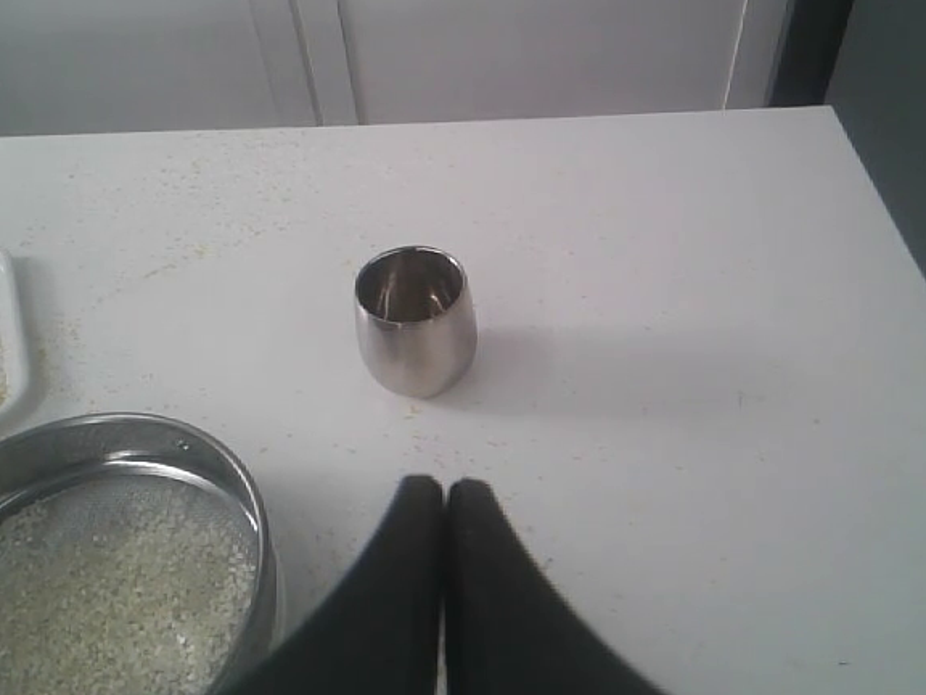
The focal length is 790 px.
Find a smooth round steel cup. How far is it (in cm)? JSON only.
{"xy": [412, 296], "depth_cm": 50.2}
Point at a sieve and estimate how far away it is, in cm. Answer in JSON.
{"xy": [98, 472], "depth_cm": 47.3}
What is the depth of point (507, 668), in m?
0.07
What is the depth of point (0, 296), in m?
0.60
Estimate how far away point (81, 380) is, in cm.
54.0
